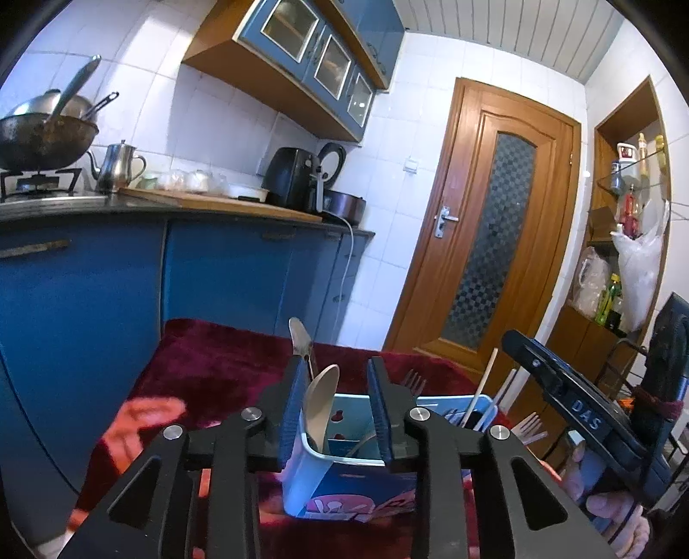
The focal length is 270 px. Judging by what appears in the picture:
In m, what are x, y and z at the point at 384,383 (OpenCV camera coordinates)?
(0.018, 0.034, 0.096)

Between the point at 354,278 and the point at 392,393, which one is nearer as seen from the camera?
the point at 392,393

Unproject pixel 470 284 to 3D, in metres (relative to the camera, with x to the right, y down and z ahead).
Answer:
(0.732, -0.052, 1.356)

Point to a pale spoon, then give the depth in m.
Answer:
[320, 400], 0.147 m

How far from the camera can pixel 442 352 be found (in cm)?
146.7

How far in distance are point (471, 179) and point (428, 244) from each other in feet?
1.49

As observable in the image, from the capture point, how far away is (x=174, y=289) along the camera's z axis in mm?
483

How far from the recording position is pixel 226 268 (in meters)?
0.61

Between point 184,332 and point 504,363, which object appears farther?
point 504,363

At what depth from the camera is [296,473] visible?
15.3cm

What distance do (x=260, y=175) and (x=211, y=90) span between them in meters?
0.55

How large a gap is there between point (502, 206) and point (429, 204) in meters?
0.42

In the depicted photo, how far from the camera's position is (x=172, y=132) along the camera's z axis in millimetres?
703

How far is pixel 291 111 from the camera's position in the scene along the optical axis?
1093mm

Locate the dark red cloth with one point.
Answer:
(215,361)

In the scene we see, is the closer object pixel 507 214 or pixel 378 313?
pixel 507 214

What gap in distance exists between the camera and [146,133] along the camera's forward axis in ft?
2.00

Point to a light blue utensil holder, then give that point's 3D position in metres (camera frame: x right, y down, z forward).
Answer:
(319,477), at (-0.012, 0.115, 0.137)

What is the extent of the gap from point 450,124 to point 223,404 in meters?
1.66

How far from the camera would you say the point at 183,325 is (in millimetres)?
403
